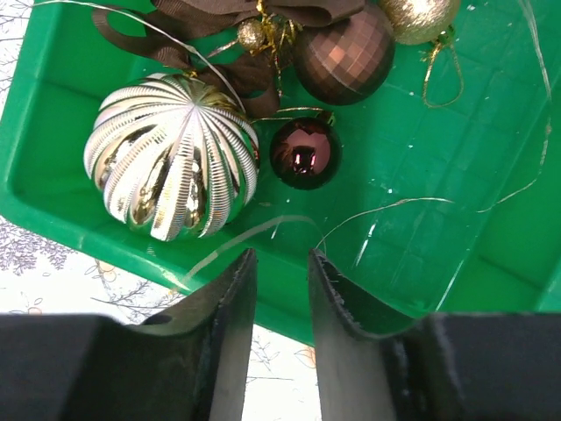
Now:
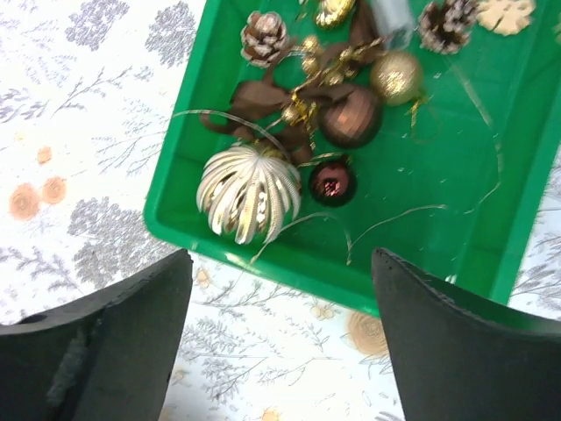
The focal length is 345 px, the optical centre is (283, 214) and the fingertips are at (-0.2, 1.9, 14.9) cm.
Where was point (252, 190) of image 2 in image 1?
[180, 160]
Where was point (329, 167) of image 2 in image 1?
[303, 130]
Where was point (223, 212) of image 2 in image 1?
[128, 192]
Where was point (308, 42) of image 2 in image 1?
out of view
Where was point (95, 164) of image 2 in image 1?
out of view
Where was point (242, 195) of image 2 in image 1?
[163, 166]
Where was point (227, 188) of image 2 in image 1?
[137, 151]
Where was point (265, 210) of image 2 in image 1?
[200, 193]
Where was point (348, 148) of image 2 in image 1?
[334, 103]
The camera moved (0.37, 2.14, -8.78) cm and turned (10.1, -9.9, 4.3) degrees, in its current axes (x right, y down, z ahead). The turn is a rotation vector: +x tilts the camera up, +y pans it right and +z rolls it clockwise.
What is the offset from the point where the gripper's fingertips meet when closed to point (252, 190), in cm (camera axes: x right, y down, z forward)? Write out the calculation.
Match in image 1: (180, 160)
Lens distortion: small
Corrected for the turn = (180, 160) rotated by (-10.1, 9.9, -4.3) degrees = (242, 227)
Parallax in y = 227 − 190 = 37 px
Pixels from centre = 227 − 214 = 13 px
Depth = (focal length × move down − pixels from centre × move ahead) / parallax = (345 × 2.14 − 13 × (-8.78)) / 37 = (738.3 − (-114.14)) / 37 = 852.44 / 37 = 23.0 cm
Right of the camera = (x − centre x) × depth / focal length = (252 − 283) × 23.0 / 345 = -2.1 cm
Down from the camera = (y − centre y) × depth / focal length = (190 − 214) × 23.0 / 345 = -1.6 cm
Offset = (right, down, depth) − fingertips = (-2.1, -1.6, 23.0) − (-0.2, 1.9, 14.9) = (-1.9, -3.5, 8.1) cm
Between the fingers? no
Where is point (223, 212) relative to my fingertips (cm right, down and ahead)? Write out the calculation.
Match in image 1: (128, 192)
Lens distortion: small
Corrected for the turn = (128, 192) rotated by (-10.1, 9.9, -4.3) degrees = (195, 262)
Parallax in y = 262 − 212 = 50 px
Pixels from centre = 262 − 214 = 48 px
Depth = (focal length × move down − pixels from centre × move ahead) / parallax = (345 × 2.14 − 48 × (-8.78)) / 50 = (738.3 − (-421.44)) / 50 = 1159.74 / 50 = 23.2 cm
Right of the camera = (x − centre x) × depth / focal length = (223 − 283) × 23.2 / 345 = -4.0 cm
Down from the camera = (y − centre y) × depth / focal length = (212 − 214) × 23.2 / 345 = -0.1 cm
Offset = (right, down, depth) − fingertips = (-4.0, -0.1, 23.2) − (-0.2, 1.9, 14.9) = (-3.8, -2.0, 8.3) cm
Between the fingers? no
